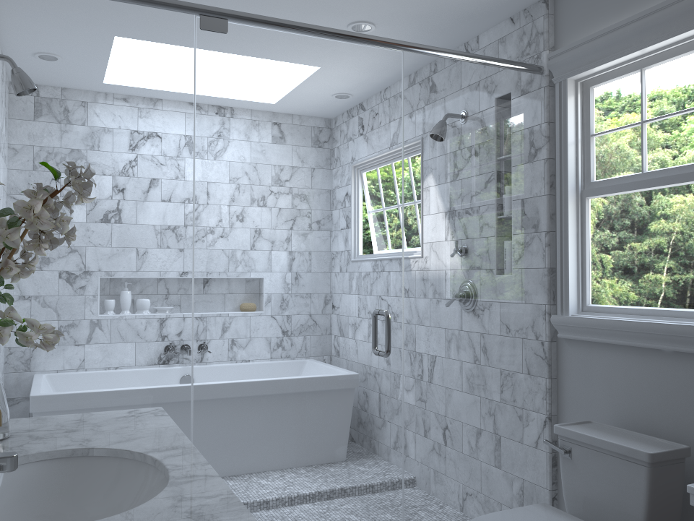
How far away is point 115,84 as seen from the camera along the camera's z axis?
682cm

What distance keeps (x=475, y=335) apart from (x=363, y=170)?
2461mm

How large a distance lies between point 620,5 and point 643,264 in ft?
40.5

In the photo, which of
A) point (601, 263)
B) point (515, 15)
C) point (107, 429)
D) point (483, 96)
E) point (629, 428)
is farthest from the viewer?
point (601, 263)

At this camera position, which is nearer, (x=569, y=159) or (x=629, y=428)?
(x=629, y=428)

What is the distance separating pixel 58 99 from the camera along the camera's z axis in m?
6.78

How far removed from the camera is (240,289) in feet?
21.1

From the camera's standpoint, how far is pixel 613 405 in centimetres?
253

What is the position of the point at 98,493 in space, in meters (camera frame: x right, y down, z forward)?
(-0.58, 0.54, 1.49)

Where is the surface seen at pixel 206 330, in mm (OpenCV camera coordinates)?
(-1327, 664, 6075)

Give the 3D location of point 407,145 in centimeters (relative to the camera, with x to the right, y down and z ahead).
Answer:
(64, -121, 676)

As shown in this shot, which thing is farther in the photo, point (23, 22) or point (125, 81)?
point (125, 81)

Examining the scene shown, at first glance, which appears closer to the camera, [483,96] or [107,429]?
[107,429]

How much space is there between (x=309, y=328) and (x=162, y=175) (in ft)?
7.23

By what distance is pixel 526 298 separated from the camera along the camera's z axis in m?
5.63

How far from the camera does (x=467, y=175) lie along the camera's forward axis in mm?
6318

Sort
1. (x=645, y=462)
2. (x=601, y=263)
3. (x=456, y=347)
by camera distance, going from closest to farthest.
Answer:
(x=645, y=462), (x=456, y=347), (x=601, y=263)

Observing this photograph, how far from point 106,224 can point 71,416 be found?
15.6ft

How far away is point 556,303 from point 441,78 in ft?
15.3

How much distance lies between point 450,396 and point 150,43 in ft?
16.3

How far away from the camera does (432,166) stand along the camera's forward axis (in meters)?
6.50

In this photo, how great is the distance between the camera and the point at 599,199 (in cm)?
1444

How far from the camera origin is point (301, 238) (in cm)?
683
